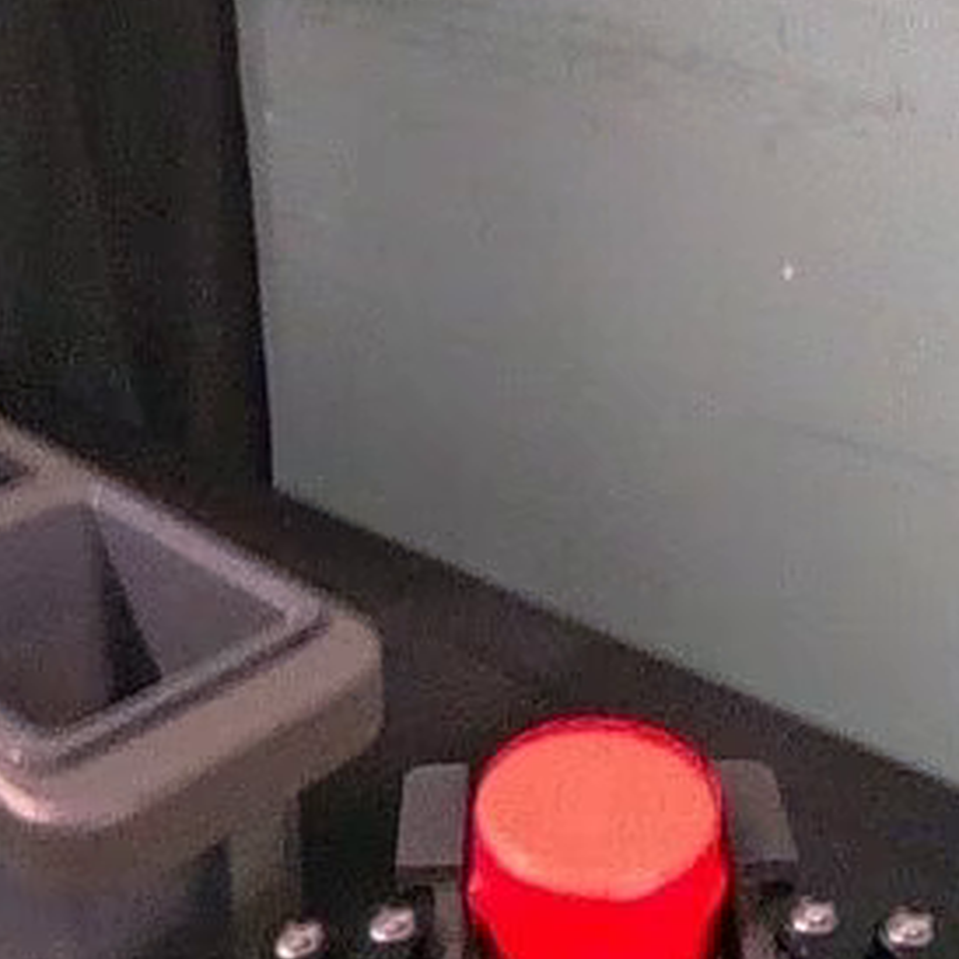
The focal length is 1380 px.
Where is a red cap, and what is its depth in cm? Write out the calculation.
Location: (593, 866)
Opposite edges: (470, 880), (726, 880)
Apparent size = 726 − 470 = 256 px
True size ≈ 2.6 cm
Distance = focal length × true size ÷ apparent size = 1380 × 2.6 ÷ 256 = 14.0 cm
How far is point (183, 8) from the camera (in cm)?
92.5
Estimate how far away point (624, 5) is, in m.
0.766
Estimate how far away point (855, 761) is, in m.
0.432
